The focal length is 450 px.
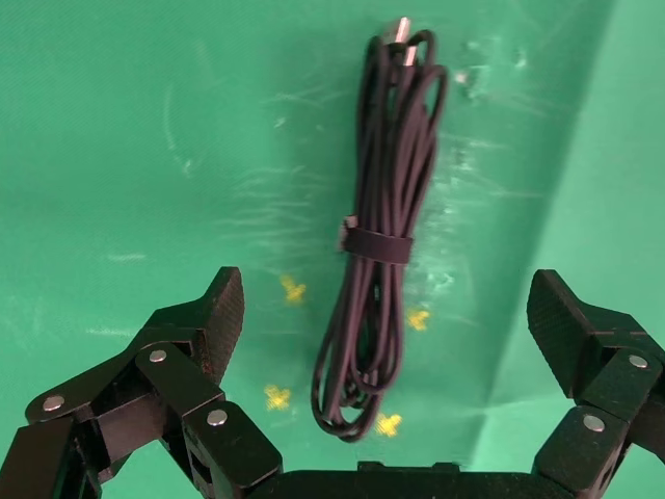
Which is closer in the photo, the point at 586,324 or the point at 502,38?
the point at 586,324

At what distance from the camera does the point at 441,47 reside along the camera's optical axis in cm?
20.3

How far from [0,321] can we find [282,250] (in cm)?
15.6

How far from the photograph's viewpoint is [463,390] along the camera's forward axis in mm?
237

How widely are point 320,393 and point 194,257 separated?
94 mm

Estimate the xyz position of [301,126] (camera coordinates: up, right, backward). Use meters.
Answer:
(0.058, -0.014, -0.215)

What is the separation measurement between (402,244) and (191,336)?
0.108 metres

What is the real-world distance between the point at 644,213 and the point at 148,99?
9.64 inches

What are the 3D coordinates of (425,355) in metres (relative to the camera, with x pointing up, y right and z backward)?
(-0.056, 0.049, -0.235)

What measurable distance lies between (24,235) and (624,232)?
30.0 cm

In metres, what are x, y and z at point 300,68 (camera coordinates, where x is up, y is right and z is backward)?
(0.083, -0.014, -0.210)

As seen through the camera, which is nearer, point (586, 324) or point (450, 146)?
point (586, 324)

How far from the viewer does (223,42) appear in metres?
0.210

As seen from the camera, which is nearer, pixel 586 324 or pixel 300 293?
pixel 586 324

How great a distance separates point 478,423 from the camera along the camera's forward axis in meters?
0.240

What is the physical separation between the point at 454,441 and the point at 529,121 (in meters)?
0.172

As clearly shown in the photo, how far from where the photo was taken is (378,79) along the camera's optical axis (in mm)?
190

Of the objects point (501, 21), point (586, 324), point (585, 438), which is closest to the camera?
point (585, 438)

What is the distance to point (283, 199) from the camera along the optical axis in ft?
0.733

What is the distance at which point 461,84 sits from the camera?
20.6 cm

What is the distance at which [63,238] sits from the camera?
236 mm

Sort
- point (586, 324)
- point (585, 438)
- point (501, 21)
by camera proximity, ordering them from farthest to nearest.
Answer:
point (501, 21) > point (586, 324) > point (585, 438)

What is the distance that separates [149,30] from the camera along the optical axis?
0.694 feet
